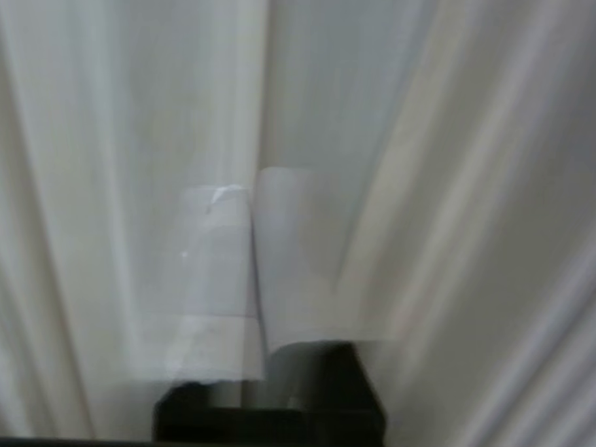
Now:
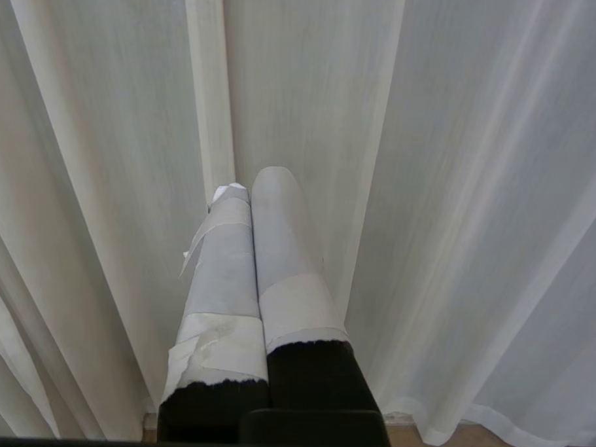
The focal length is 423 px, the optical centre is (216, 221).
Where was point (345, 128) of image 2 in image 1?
[325, 234]
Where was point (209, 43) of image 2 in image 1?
[209, 158]
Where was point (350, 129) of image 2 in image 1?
[329, 235]
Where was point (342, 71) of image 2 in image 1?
[324, 189]
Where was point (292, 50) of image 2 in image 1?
[281, 168]
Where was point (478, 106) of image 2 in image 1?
[441, 226]
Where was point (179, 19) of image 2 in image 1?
[185, 138]
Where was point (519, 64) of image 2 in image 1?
[474, 196]
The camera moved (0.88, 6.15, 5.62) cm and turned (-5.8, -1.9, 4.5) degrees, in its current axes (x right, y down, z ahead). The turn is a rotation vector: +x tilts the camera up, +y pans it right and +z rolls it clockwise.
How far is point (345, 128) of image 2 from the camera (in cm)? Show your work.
Match in image 1: (325, 234)
Lens distortion: small
Without the rotation = (325, 234) rotated by (5.8, 1.9, -4.5) degrees = (339, 182)
Parallax in y = 182 − 128 = 54 px
Pixels from centre = 182 − 221 = -39 px
Depth = (focal length × move down − pixels from centre × move ahead) / parallax = (423 × 6.15 − (-39) × 5.62) / 54 = (2601.45 − (-219.18)) / 54 = 2820.63 / 54 = 52.2 cm
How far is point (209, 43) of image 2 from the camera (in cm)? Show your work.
Match in image 1: (209, 158)
Lens distortion: small
Without the rotation = (209, 158) rotated by (5.8, 1.9, -4.5) degrees = (216, 114)
Parallax in y = 114 − 43 = 71 px
Pixels from centre = 114 − 221 = -107 px
Depth = (focal length × move down − pixels from centre × move ahead) / parallax = (423 × 6.15 − (-107) × 5.62) / 71 = (2601.45 − (-601.34)) / 71 = 3202.79 / 71 = 45.1 cm
